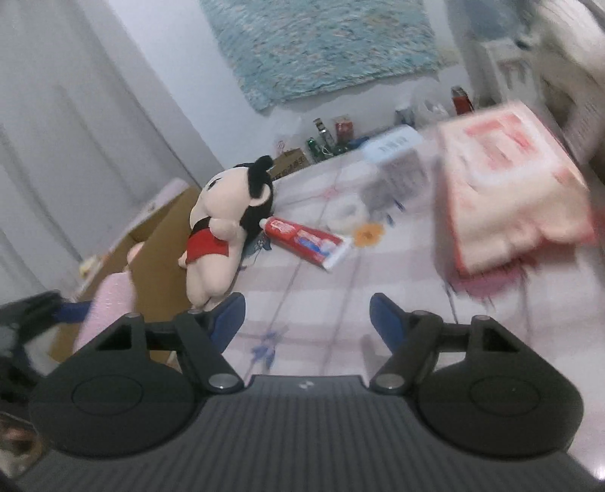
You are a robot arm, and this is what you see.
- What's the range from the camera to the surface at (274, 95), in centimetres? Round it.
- Maybe 171 cm.
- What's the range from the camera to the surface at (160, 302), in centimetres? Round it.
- Maybe 37 cm.
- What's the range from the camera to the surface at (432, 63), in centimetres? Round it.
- Maybe 124 cm.
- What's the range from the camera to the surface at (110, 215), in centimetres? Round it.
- Maybe 137 cm.
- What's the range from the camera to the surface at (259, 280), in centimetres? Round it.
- Maybe 33 cm.
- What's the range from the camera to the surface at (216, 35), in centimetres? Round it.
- Maybe 149 cm.
